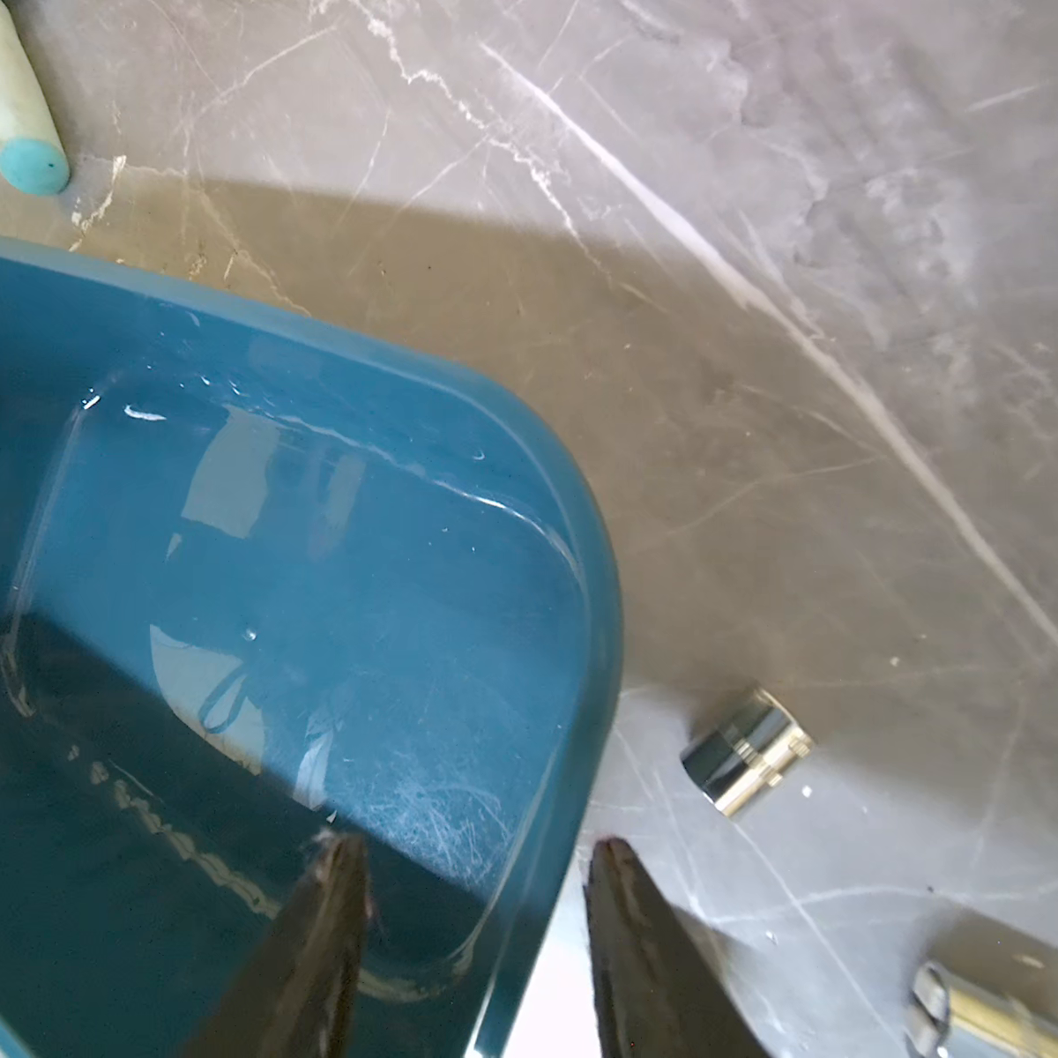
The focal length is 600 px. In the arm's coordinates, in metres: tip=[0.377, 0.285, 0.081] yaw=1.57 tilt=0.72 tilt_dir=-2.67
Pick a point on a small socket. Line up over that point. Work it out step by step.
Small socket: pixel (737, 762)
Where the gripper would land: (552, 783)
Gap right in the image ≈ 0.043 m
Gap up in the image ≈ 0.009 m
Image right, in the arm's axes = (cos(yaw), sin(yaw)) = (cos(1.57), sin(1.57)) = (0.001, 1.000)
Image up, in the arm's axes = (-sin(yaw), cos(yaw)) = (-1.000, 0.001)
Move = gap right * image right + gap up * image up = 0.043 * (0.001, 1.000) + 0.009 * (-1.000, 0.001) = (-0.009, 0.043) m
Goal = tip + move = (0.377, 0.285) + (-0.009, 0.043) = (0.368, 0.328) m
Length of the move = sqrt((-0.009)^2 + 0.043^2) = 0.044 m
Lined up before moving (within 0.02 m)? 0.044 >= 0.02, so no
